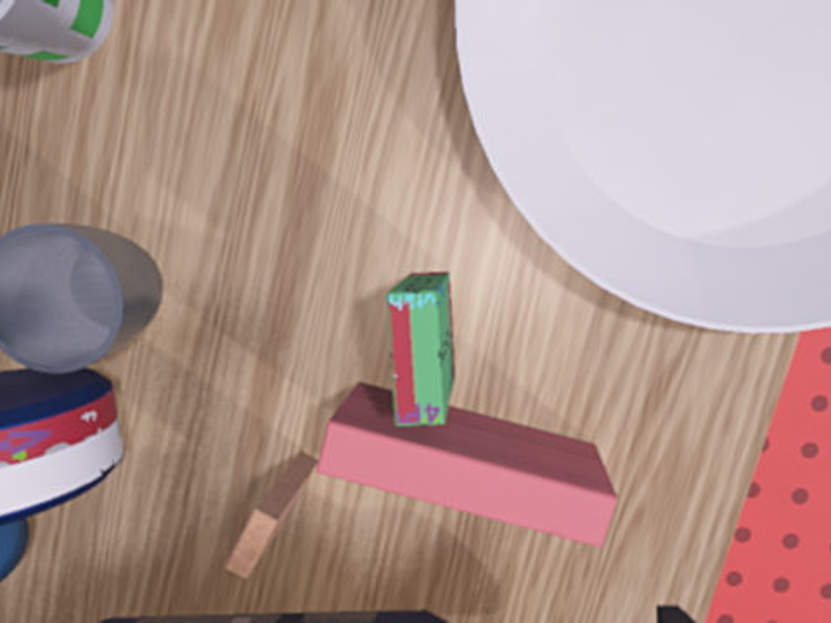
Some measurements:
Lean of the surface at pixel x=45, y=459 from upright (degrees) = 28
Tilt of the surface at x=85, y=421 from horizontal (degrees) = 82
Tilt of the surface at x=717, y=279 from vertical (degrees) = 49
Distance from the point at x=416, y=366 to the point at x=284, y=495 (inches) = 3.0
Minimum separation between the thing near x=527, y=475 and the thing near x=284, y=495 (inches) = 0.8
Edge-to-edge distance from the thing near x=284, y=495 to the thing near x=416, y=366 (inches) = 2.1
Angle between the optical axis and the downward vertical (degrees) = 11
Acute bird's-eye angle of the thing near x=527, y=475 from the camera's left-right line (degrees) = 14
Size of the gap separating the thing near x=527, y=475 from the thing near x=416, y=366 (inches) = 0.3
